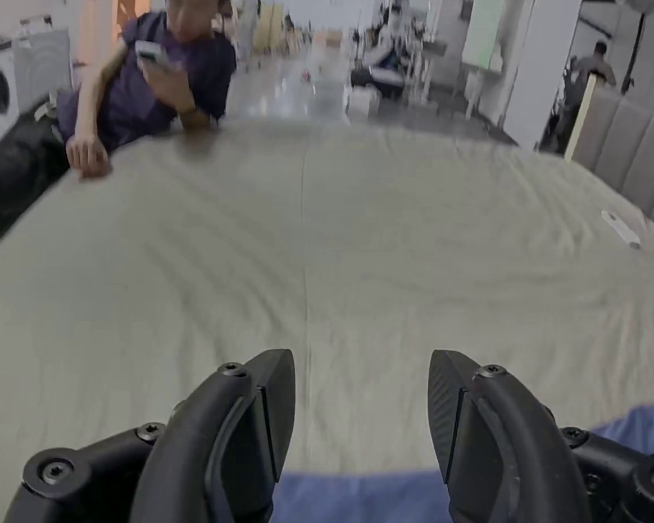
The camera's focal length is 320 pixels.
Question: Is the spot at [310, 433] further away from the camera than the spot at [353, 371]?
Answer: No.

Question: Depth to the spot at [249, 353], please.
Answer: 38 centimetres.

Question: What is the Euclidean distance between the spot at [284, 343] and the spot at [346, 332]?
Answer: Roughly 8 centimetres in a straight line.

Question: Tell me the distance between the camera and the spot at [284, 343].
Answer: Approximately 40 centimetres.

